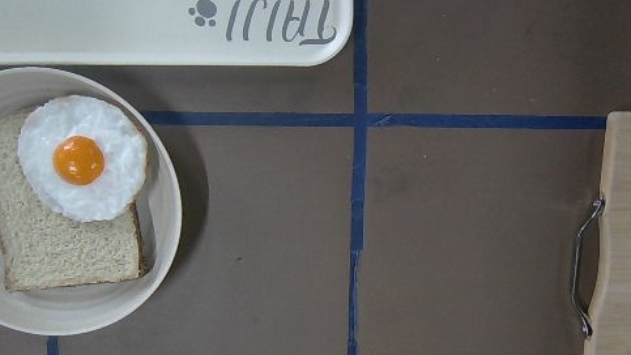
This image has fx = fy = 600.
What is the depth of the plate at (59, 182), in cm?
45.2
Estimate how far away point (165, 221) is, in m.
0.461
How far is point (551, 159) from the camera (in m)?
0.469
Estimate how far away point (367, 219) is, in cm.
47.5
